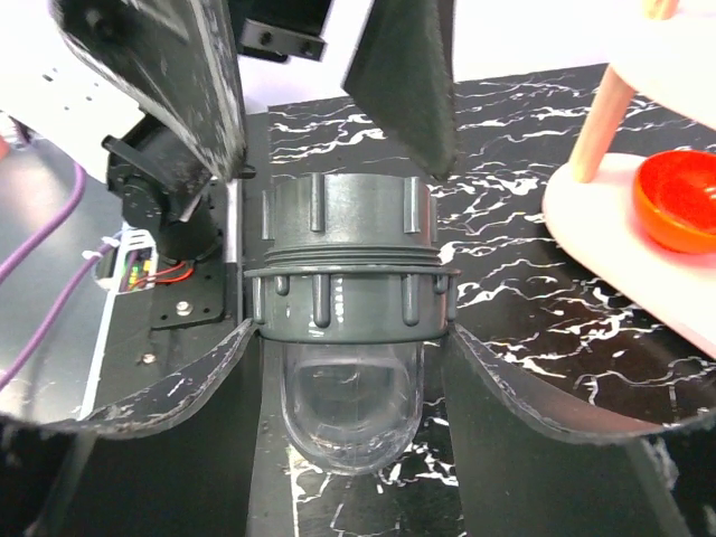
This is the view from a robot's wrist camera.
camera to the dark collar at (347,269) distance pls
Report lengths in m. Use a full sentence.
The distance from the camera to the dark collar at (347,269) is 0.11 m.
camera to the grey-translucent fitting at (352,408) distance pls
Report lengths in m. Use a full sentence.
The distance from the camera to the grey-translucent fitting at (352,408) is 0.12 m.
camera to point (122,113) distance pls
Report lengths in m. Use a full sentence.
The distance from the camera to point (122,113) is 0.35 m.
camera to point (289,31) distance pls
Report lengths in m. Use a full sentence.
The distance from the camera to point (289,31) is 0.18 m.
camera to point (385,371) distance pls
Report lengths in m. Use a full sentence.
The distance from the camera to point (385,371) is 0.12 m.
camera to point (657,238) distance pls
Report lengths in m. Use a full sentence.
The distance from the camera to point (657,238) is 0.40 m.
